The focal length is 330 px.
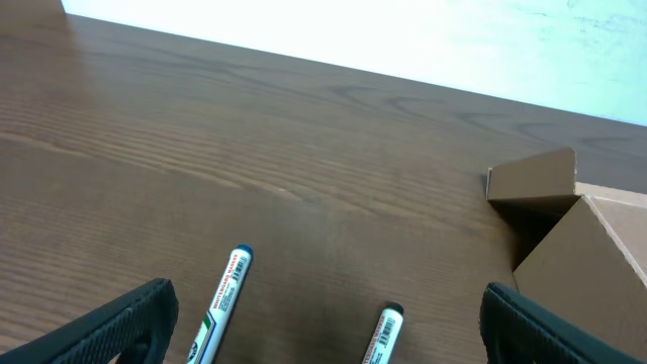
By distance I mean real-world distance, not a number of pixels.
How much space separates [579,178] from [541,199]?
21.4 centimetres

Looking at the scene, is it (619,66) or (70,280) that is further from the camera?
(619,66)

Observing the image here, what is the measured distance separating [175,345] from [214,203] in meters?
0.13

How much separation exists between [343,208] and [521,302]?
0.815ft

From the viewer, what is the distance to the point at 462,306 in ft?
0.86

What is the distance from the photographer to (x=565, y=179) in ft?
0.81

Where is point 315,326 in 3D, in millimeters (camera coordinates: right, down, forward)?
(-8, 103, 235)

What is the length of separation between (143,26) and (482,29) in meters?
0.58

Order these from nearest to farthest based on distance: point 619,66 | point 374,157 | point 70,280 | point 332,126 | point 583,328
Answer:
1. point 583,328
2. point 70,280
3. point 374,157
4. point 332,126
5. point 619,66

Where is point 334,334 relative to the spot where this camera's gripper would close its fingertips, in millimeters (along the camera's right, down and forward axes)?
(6, 74, 138)

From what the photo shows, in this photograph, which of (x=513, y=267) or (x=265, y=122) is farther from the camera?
(x=265, y=122)

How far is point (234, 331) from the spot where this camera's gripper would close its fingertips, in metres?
0.16

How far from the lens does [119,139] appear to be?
0.35m

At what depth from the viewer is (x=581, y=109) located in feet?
1.85

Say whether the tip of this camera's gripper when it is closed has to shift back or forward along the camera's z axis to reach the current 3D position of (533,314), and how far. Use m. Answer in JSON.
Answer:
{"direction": "back", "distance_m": 0.022}

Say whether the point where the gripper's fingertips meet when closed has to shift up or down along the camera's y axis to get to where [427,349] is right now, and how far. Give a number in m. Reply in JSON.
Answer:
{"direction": "down", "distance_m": 0.086}

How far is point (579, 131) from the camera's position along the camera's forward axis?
52.4 cm

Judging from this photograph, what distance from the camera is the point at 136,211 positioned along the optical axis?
28.7cm

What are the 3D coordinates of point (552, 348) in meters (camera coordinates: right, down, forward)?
(0.046, 0.033, 0.065)

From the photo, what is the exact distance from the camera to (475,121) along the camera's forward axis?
1.638 feet

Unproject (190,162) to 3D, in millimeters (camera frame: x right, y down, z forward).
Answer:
(-143, -22, 343)

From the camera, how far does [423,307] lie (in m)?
0.26

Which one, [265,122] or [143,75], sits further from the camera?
[143,75]

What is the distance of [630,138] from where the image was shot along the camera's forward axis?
0.53m

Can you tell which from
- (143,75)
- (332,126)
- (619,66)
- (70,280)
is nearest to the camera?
(70,280)

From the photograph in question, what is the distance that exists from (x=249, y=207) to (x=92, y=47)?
424 millimetres

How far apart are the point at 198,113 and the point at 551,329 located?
420 mm
